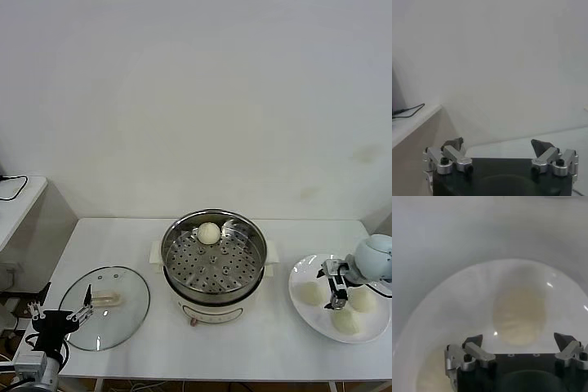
What's the camera's distance to the baozi @ x=520, y=316? Give it in cm. Reply in plain English.
Roughly 25.4 cm from the viewpoint.
What's the camera's distance to the point at x=586, y=236? Give it in cm. Reply in plain English.
Roughly 26.8 cm from the viewpoint.
What's the camera's distance to the point at x=496, y=277? Give it in cm. Reply in plain English.
Roughly 24.9 cm from the viewpoint.
What's the camera's distance to the point at x=509, y=219? Give it in cm. Reply in plain English.
Roughly 25.3 cm from the viewpoint.
What's the camera's distance to the point at x=447, y=292? Give it in cm. Reply in plain English.
Roughly 24.2 cm from the viewpoint.
What's the camera's distance to the point at x=432, y=229? Give it in cm. Reply in plain English.
Roughly 24.1 cm from the viewpoint.
Next, the distance between the baozi @ x=520, y=316 and the point at x=509, y=219. Give it in cm. Reply in plain English.
Straight line: 14.0 cm.
please estimate depth for the point at x=430, y=228
Give it in cm. Reply in plain English.
Maybe 24.1 cm.
